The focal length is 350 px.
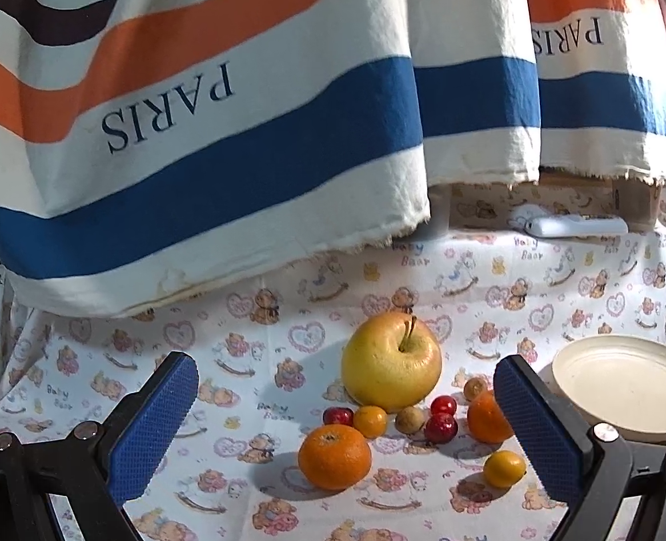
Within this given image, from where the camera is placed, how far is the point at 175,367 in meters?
0.095

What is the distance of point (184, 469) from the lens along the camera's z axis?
0.226 meters

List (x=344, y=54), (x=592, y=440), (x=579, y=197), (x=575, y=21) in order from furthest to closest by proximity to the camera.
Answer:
(x=579, y=197) > (x=575, y=21) > (x=344, y=54) > (x=592, y=440)

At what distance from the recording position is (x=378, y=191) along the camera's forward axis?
0.209m

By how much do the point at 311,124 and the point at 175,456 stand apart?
281mm

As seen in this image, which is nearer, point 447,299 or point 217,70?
point 217,70

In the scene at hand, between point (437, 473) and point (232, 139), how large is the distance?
294mm

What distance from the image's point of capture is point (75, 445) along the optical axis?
0.056 metres

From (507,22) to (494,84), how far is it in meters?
0.065

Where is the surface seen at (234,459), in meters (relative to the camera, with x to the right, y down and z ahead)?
(-0.079, 0.151, 0.245)

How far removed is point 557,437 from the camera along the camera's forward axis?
0.063 m

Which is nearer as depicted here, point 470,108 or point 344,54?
point 344,54

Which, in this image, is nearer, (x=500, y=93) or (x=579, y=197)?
(x=500, y=93)

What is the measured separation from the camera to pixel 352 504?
200 mm

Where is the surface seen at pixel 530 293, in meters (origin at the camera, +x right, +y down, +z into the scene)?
(0.216, 0.027, 0.341)

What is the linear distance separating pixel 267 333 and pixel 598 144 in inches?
15.86

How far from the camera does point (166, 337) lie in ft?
1.079

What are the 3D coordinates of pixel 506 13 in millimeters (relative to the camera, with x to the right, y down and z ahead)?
(151, -222, 216)

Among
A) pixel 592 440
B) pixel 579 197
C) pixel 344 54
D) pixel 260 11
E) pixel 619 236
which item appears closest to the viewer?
pixel 592 440

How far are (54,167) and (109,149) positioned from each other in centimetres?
7.4

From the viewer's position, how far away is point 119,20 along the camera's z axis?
0.195 meters

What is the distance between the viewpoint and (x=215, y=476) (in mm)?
224

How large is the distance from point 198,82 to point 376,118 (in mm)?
155
